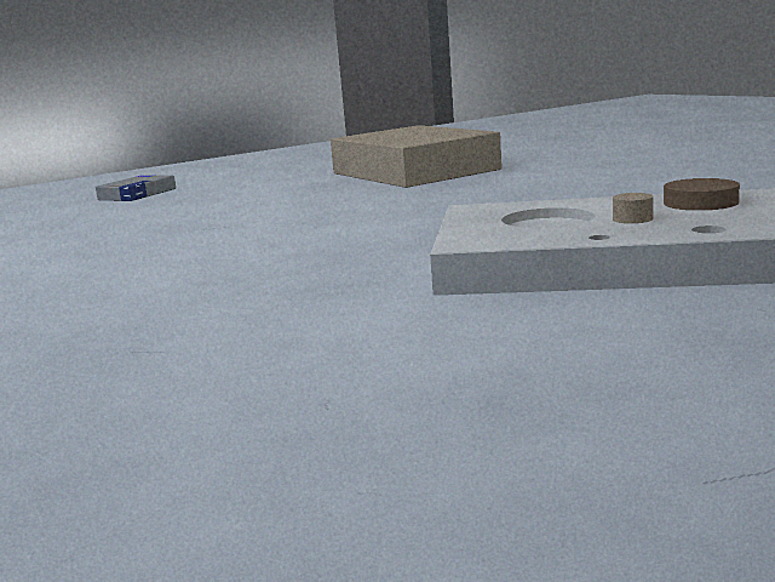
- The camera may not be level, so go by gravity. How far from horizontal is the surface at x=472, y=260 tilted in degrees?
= 90
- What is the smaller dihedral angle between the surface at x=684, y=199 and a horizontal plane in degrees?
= 90
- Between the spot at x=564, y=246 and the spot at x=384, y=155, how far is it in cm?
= 30
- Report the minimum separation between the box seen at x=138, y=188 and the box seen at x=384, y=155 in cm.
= 13
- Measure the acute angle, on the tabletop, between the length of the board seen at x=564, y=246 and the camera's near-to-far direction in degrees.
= 80
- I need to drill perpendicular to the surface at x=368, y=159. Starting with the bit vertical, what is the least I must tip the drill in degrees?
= 90
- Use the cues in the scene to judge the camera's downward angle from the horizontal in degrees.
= 17
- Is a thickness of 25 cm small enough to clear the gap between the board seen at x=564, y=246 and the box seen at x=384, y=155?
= No.
